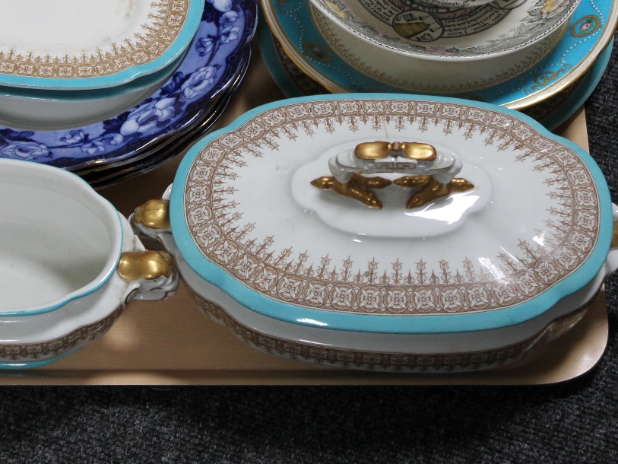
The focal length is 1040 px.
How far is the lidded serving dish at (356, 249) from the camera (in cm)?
56.2
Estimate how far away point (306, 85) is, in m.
0.743
